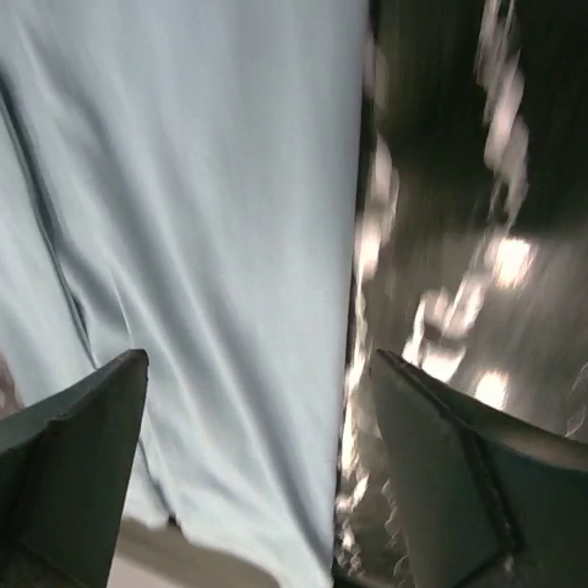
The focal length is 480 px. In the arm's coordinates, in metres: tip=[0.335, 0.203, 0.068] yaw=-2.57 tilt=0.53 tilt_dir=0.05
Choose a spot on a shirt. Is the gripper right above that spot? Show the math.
Shirt: pixel (199, 246)
Spot straight below the gripper: (326, 269)
Gap right in the image: about -0.056 m
Gap up in the image: about -0.001 m
Image right, in the arm's axes = (cos(yaw), sin(yaw)) = (cos(-2.57), sin(-2.57)) = (-0.841, -0.541)
Image up, in the arm's axes = (-sin(yaw), cos(yaw)) = (0.541, -0.841)
Move = gap right * image right + gap up * image up = -0.056 * (-0.841, -0.541) + (-0.001) * (0.541, -0.841) = (0.047, 0.031) m
New position = tip + move = (0.335, 0.203) + (0.047, 0.031) = (0.382, 0.234) m
Distance to move = sqrt(0.047^2 + 0.031^2) = 0.056 m
Lined up (within 0.02 m)? 0.056 >= 0.02, so no
